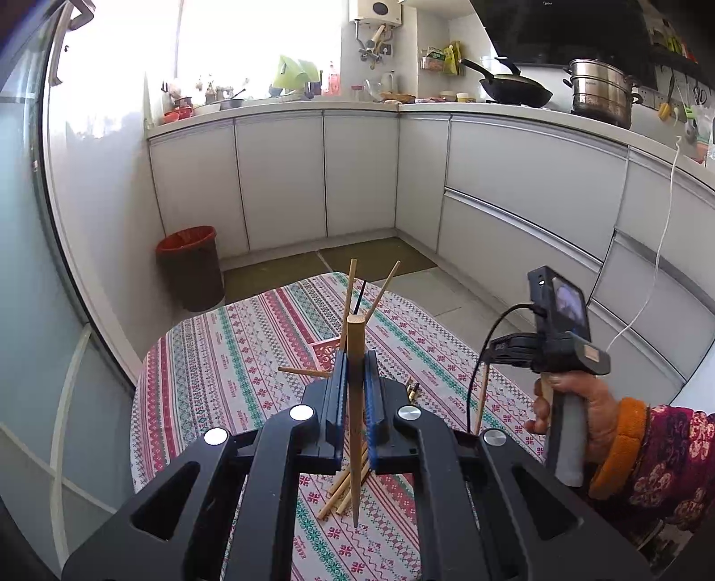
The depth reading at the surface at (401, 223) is 1491 millimetres.
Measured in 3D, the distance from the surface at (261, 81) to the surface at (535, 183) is 1665 millimetres.
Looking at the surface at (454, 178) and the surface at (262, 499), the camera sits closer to the surface at (262, 499).
